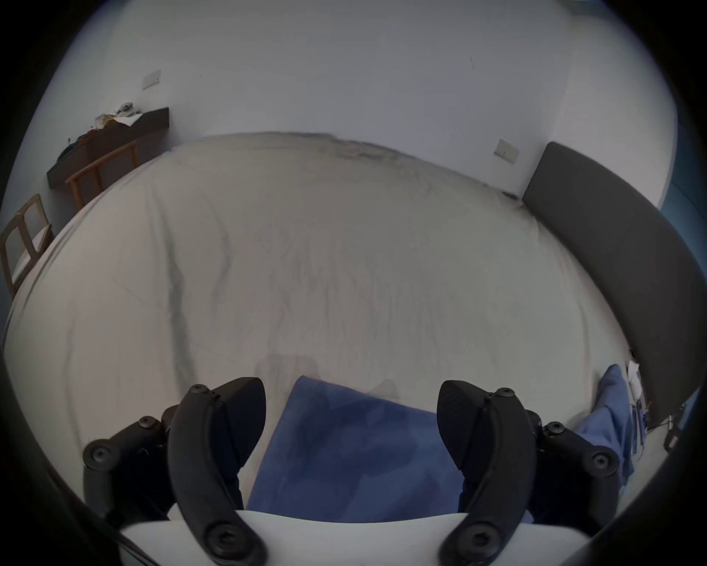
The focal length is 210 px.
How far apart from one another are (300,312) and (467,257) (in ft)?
0.935

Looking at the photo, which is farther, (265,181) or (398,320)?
(265,181)

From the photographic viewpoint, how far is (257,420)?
82 mm

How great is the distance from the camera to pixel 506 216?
0.608m

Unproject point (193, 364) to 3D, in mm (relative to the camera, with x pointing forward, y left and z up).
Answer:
(127, 127, -64)

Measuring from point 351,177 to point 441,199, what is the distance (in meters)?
0.250

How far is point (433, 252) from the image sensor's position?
1.000 feet

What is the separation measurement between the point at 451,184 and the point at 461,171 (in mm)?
446

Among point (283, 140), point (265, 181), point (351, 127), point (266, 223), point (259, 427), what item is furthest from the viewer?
point (351, 127)

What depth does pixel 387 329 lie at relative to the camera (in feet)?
0.629

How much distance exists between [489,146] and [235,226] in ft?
4.222

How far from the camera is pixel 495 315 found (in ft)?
0.771

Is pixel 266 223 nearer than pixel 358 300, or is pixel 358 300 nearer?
pixel 358 300

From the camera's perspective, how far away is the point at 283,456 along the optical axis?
0.101 metres

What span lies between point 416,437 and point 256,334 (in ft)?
0.494

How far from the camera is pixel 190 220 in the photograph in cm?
24.9

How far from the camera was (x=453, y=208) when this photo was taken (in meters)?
0.478

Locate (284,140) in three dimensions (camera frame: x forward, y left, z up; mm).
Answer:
(703, 285, 589)

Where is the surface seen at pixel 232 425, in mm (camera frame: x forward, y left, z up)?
(60, 47, -55)

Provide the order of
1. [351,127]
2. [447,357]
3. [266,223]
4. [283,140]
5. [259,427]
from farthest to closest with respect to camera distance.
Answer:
1. [351,127]
2. [283,140]
3. [266,223]
4. [447,357]
5. [259,427]

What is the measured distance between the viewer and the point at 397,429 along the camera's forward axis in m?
0.127

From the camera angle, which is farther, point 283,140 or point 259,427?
point 283,140

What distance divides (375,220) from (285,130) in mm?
922
